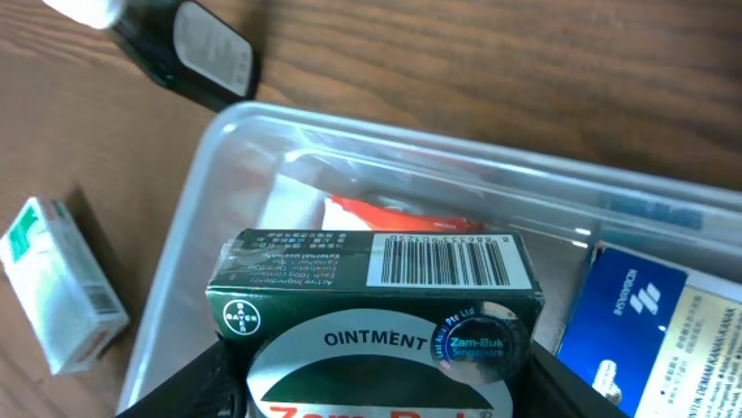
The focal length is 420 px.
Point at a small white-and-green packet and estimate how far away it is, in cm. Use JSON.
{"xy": [59, 285], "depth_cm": 27.4}
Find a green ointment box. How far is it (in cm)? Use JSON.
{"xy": [384, 335], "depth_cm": 7.5}
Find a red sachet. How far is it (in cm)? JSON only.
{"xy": [397, 215], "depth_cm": 18.7}
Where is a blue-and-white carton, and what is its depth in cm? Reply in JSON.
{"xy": [671, 335], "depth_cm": 14.2}
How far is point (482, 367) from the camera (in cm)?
7.7
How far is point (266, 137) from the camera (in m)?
0.146
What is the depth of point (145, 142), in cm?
30.6
